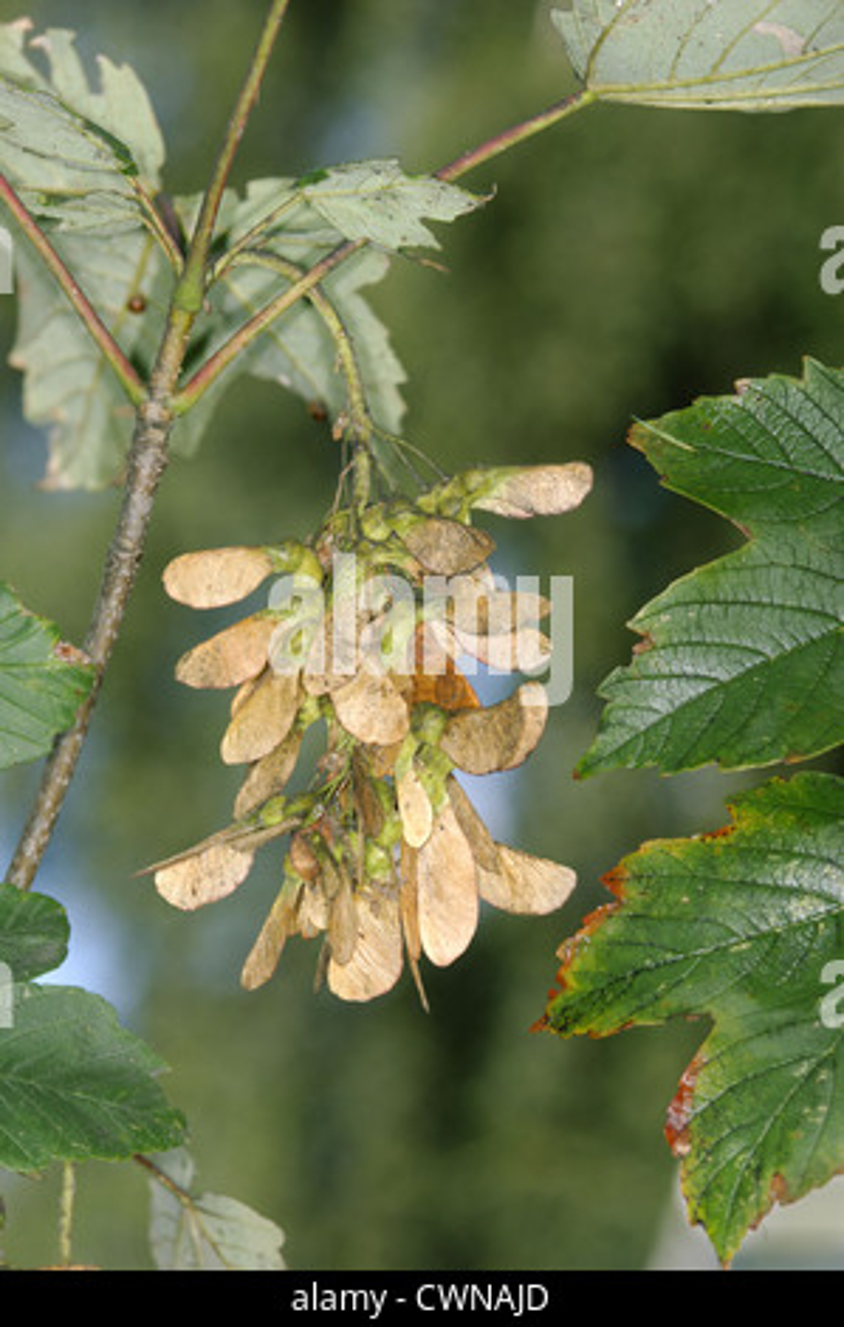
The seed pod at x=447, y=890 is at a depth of 44.6 cm.
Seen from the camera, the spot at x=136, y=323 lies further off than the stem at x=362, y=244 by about 14.3 cm.
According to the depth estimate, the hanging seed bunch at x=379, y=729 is 43.1 cm from the camera.
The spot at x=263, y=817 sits 45.3 cm from the camera.
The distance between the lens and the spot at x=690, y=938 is 44.6 cm.
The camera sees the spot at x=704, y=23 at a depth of 47.0 cm.
